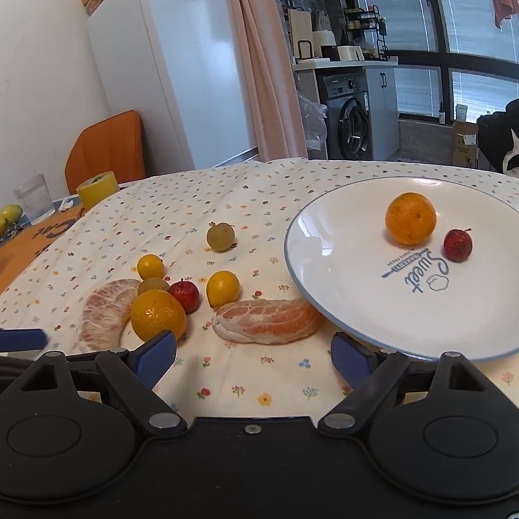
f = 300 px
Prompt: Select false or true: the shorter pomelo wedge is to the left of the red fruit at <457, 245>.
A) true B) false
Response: A) true

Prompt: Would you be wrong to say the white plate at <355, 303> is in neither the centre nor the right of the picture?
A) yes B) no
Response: A) yes

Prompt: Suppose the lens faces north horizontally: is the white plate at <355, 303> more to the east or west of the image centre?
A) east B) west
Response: A) east

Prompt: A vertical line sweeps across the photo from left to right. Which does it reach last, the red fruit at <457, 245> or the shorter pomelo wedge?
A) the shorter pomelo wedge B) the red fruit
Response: B) the red fruit

